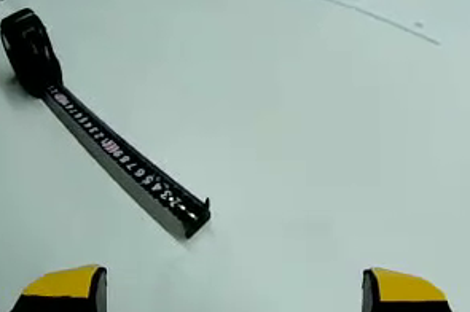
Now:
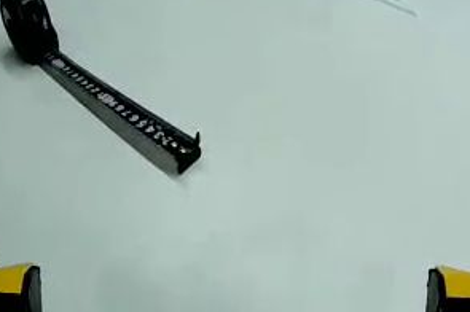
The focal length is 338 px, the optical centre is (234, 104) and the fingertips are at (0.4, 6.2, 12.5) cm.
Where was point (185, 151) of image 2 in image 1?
[194, 216]
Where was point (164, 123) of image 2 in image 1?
[172, 181]
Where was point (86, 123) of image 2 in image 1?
[89, 170]
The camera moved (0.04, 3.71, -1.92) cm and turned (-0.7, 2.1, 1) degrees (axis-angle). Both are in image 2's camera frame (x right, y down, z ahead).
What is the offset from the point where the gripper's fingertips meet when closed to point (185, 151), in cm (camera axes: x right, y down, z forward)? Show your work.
Same point in image 1: (194, 216)
Lens distortion: small
With the camera's turn undone = (194, 216) rotated by (0.7, -2.1, -1) degrees = (183, 213)
Shift in y = 213 - 151 = 62 px
Pixels from centre = 213 - 104 = 109 px
Depth = (focal length * move down - pixels from centre * move ahead) / shift = (338 * 3.71 - 109 * (-1.92)) / 62 = (1253.98 - (-209.28)) / 62 = 1463.26 / 62 = 23.6 cm
Right of the camera = (x - centre x) * depth / focal length = (185 - 234) * 23.6 / 338 = -3.4 cm
Down from the camera = (y - centre y) * depth / focal length = (151 - 104) * 23.6 / 338 = 3.3 cm
From the fingertips = (right, down, depth) - fingertips = (-3.4, 3.3, 23.6) - (0.4, 6.2, 12.5) = (-3.8, -2.9, 11.1) cm
Between the fingers? no
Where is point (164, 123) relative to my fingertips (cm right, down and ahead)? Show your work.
Same point in image 1: (172, 181)
Lens distortion: small
With the camera's turn undone = (172, 181) rotated by (0.7, -2.1, -1) degrees = (161, 178)
Shift in y = 178 - 123 = 55 px
Pixels from centre = 178 - 104 = 74 px
Depth = (focal length * move down - pixels from centre * move ahead) / shift = (338 * 3.71 - 74 * (-1.92)) / 55 = (1253.98 - (-142.08)) / 55 = 1396.06 / 55 = 25.4 cm
Right of the camera = (x - centre x) * depth / focal length = (164 - 234) * 25.4 / 338 = -5.3 cm
Down from the camera = (y - centre y) * depth / focal length = (123 - 104) * 25.4 / 338 = 1.4 cm
From the fingertips = (right, down, depth) - fingertips = (-5.3, 1.4, 25.4) - (0.4, 6.2, 12.5) = (-5.7, -4.8, 12.9) cm
Between the fingers? no
